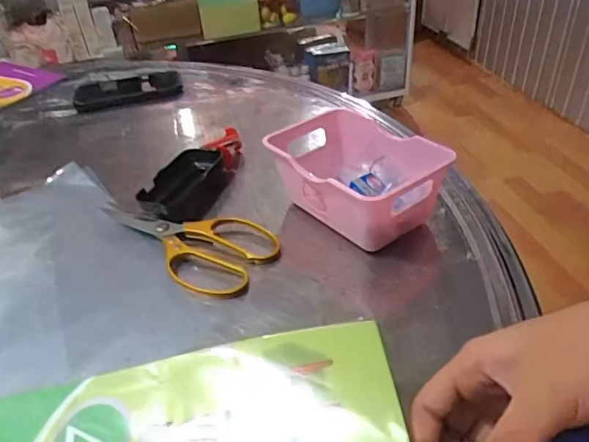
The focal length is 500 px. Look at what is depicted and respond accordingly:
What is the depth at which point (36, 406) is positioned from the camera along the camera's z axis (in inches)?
11.95

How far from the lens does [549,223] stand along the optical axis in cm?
159.0

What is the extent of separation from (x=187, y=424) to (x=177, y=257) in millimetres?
186

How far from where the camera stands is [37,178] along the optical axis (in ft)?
1.88

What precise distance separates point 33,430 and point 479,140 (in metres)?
2.11

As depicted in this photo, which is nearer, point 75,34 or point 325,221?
point 325,221

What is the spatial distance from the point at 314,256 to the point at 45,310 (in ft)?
0.74

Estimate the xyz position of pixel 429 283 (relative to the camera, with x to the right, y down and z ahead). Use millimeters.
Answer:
(108, 50, 397)

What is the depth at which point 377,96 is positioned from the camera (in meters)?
2.21

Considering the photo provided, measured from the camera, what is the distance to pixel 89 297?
41.8 cm

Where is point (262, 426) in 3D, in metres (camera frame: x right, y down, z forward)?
(-0.017, 0.109, 0.264)

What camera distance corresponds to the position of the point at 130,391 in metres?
0.30

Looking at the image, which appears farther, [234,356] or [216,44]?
[216,44]

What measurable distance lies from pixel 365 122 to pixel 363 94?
1787 millimetres

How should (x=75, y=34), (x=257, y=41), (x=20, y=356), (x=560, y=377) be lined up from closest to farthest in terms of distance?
1. (x=560, y=377)
2. (x=20, y=356)
3. (x=75, y=34)
4. (x=257, y=41)

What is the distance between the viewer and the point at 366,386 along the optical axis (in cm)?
26.7

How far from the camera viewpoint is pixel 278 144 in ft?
1.59

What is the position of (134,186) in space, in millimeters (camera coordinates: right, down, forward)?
(-176, -38, 547)

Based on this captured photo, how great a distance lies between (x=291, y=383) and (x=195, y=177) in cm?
31.6

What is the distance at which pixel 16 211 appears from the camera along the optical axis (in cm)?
52.9

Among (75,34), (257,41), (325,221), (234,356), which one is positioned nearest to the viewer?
(234,356)

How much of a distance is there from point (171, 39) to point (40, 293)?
5.426 ft

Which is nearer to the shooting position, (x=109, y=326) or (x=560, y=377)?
(x=560, y=377)
